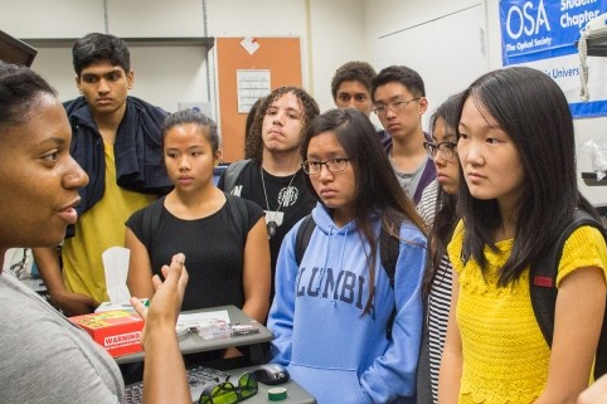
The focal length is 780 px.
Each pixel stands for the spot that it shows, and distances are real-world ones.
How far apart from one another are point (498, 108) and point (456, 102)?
2.05 ft

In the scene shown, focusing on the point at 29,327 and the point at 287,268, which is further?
the point at 287,268

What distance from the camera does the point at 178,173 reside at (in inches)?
105

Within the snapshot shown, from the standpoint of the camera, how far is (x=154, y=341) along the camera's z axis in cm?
132

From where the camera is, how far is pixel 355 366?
1.95 metres

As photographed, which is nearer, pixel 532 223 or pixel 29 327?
pixel 29 327

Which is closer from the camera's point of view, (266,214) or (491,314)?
(491,314)

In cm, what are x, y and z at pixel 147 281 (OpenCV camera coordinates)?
(-47, 25, 261)

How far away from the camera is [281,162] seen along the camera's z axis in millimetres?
3039

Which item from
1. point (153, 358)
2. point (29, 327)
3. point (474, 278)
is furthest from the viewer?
point (474, 278)

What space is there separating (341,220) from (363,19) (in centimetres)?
422

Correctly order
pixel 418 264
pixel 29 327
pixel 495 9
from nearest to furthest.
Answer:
1. pixel 29 327
2. pixel 418 264
3. pixel 495 9

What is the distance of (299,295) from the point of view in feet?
6.90

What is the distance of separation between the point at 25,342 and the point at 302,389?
3.58ft

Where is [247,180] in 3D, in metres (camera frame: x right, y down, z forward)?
(-0.20, -0.08, 3.11)

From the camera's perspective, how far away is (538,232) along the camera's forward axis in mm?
1465

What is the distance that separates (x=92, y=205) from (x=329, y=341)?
48.5 inches

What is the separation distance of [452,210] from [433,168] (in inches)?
34.5

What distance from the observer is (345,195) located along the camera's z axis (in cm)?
208

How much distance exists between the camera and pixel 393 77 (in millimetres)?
3148

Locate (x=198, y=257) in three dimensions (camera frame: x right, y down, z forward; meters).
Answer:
(-0.31, 0.17, 2.59)

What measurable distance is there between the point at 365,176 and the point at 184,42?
13.2 ft

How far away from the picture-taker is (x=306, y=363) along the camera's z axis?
6.73 feet
